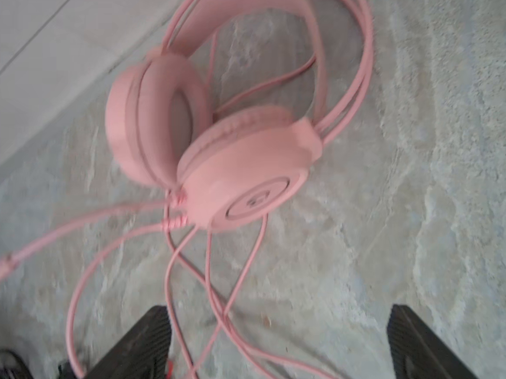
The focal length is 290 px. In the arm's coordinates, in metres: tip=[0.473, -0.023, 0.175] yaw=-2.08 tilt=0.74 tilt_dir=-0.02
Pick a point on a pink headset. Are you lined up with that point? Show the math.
Pink headset: at (241, 169)
Where the gripper would land if lowered straight down: (351, 254)
Gap right in the image ≈ -0.049 m
Gap up in the image ≈ 0.056 m
Image right, in the arm's axes = (cos(yaw), sin(yaw)) = (cos(-2.08), sin(-2.08)) = (-0.487, -0.873)
Image up, in the arm's axes = (-sin(yaw), cos(yaw)) = (0.873, -0.487)
Move = gap right × image right + gap up × image up = -0.049 × (-0.487, -0.873) + 0.056 × (0.873, -0.487) = (0.073, 0.016) m
Goal = tip + move = (0.473, -0.023) + (0.073, 0.016) = (0.546, -0.007) m
Length of the move = √(0.073² + 0.016²) = 0.075 m
Lined up (within 0.02 m)? 0.075 ≥ 0.02, so no
